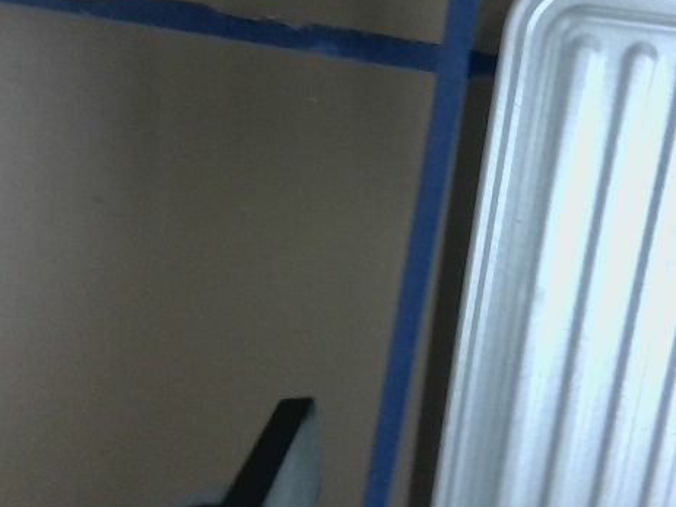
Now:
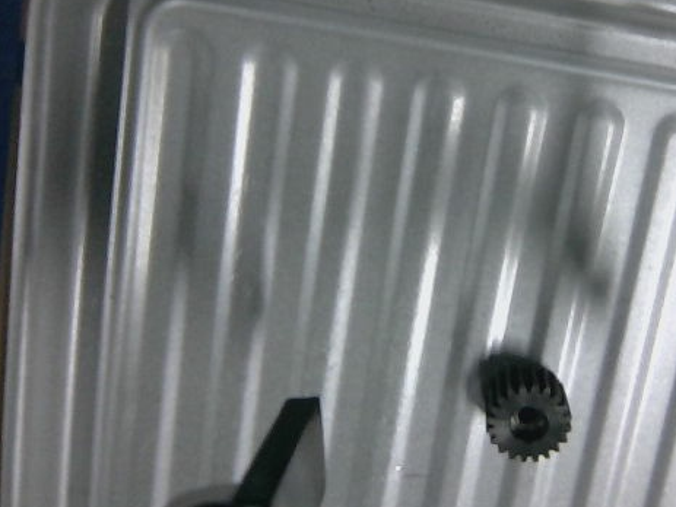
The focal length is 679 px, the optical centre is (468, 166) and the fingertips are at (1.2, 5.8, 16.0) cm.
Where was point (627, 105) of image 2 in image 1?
out of view
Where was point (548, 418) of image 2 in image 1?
out of view
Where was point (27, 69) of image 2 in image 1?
[505, 72]
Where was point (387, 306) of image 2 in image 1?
out of view
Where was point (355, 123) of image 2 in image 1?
out of view
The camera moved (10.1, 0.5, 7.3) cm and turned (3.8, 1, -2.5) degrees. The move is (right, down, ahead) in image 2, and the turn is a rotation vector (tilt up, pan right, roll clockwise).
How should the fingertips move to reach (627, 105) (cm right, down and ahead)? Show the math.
In image 1: out of view, so can't triangulate
Depth by eye ≈ 16.7 cm
Right of the camera = (x - centre x) · depth / focal length = (627 - 468) · 16.7 / 679 = 3.9 cm
Down from the camera = (y - centre y) · depth / focal length = (105 - 166) · 16.7 / 679 = -1.5 cm
Offset = (right, down, depth) - fingertips = (3.9, -1.5, 16.7) - (1.2, 5.8, 16.0) = (2.7, -7.3, 0.7) cm
Is that point where the fingertips would close? no
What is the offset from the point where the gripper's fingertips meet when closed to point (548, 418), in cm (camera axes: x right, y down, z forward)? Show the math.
In image 1: out of view, so can't triangulate
Depth by eye ≈ 16.7 cm
Right of the camera = (x - centre x) · depth / focal length = (548 - 468) · 16.7 / 679 = 2.0 cm
Down from the camera = (y - centre y) · depth / focal length = (418 - 166) · 16.7 / 679 = 6.2 cm
Offset = (right, down, depth) - fingertips = (2.0, 6.2, 16.7) - (1.2, 5.8, 16.0) = (0.8, 0.4, 0.7) cm
Is that point where the fingertips would close? maybe
